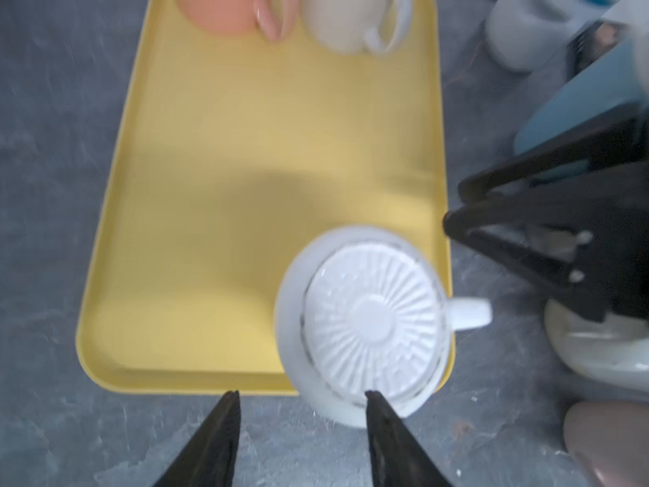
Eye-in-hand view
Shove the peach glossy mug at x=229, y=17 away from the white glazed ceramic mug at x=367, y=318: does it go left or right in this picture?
left
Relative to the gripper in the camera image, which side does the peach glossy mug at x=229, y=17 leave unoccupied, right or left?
right
